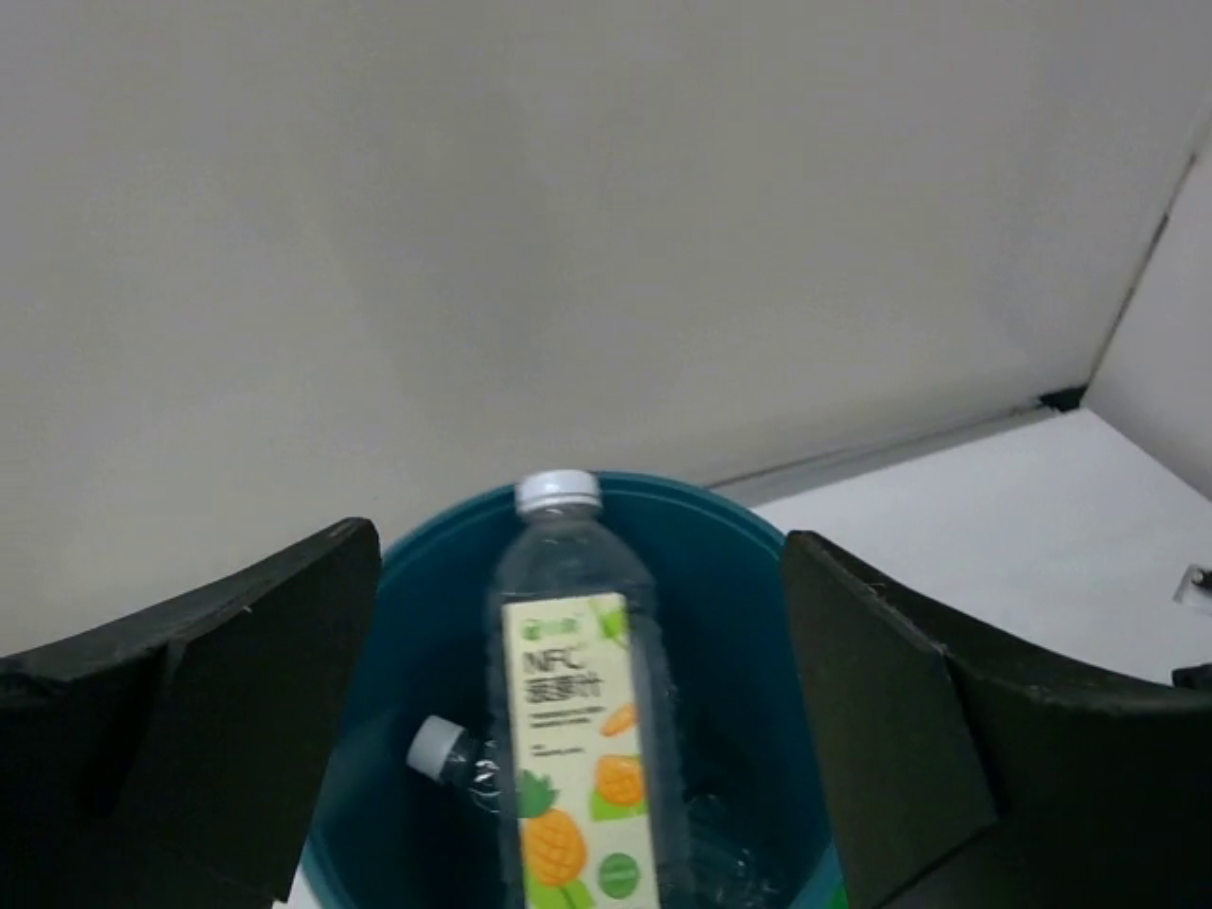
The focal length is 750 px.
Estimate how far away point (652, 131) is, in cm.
51.3
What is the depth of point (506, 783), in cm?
31.3
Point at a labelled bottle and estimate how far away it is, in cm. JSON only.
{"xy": [595, 834], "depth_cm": 29.6}
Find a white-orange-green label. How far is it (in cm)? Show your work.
Pixel: (574, 720)
Opposite edges: (516, 762), (640, 750)
Size in pixels = √((640 − 516)² + (762 − 750)²) = 125 px
Actual size ≈ 5.1 cm
Depth = focal length × actual size ÷ size in pixels = 750 × 5.1 ÷ 125 = 30.6 cm
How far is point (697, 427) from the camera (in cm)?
71.4
